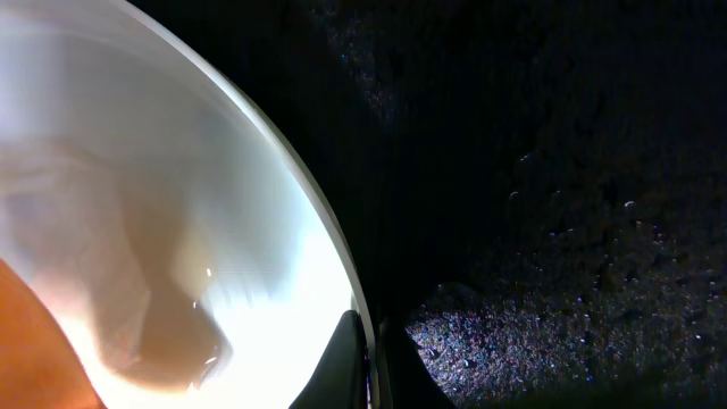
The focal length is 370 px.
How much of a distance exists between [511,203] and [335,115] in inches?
1.74

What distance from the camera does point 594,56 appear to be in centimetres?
6.9

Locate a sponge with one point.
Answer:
(24, 340)

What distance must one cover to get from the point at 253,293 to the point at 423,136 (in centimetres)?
6.6

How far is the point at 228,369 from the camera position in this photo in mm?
120

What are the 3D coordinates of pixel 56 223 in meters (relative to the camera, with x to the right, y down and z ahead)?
(-0.099, 0.007, 0.119)

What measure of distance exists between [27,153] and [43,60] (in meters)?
0.031

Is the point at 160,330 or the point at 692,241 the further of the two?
the point at 160,330

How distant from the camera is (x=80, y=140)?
0.106m

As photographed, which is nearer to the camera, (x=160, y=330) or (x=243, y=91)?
(x=243, y=91)

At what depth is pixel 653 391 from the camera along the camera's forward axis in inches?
3.48

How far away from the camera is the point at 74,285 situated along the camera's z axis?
126mm

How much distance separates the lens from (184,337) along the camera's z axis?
121mm

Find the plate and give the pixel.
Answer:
(159, 194)

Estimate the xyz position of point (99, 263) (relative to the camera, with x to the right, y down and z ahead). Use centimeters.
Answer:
(-8.6, 2.0, 12.0)

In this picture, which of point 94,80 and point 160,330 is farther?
point 160,330

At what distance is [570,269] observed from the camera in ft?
0.274

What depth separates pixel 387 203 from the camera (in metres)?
0.089

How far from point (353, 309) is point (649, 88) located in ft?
0.258
